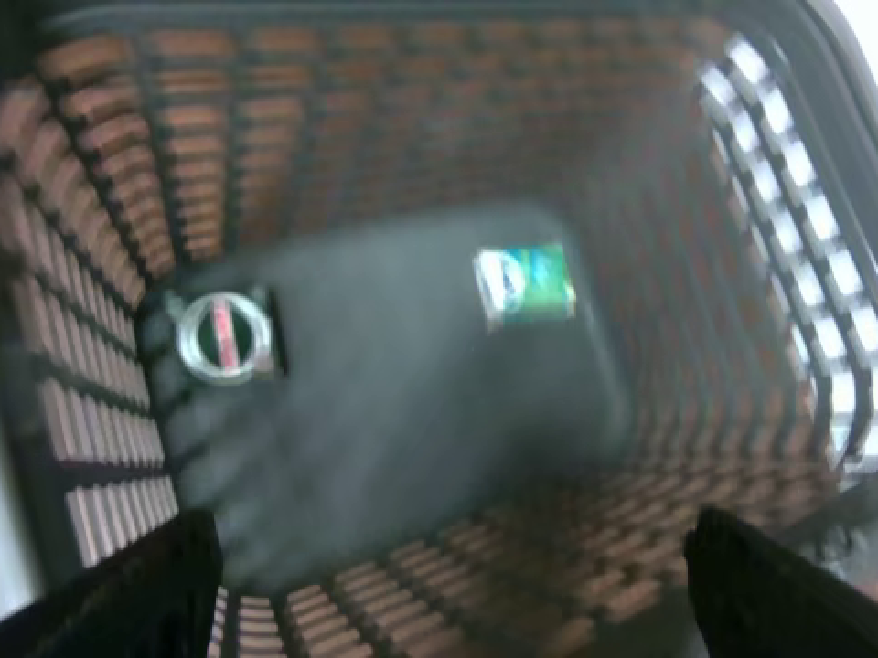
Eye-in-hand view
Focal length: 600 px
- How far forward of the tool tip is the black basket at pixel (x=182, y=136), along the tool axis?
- about 8.7 inches
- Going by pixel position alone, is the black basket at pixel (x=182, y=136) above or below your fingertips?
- above
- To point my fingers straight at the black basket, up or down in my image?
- up
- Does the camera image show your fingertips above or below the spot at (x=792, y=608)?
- above
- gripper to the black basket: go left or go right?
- left
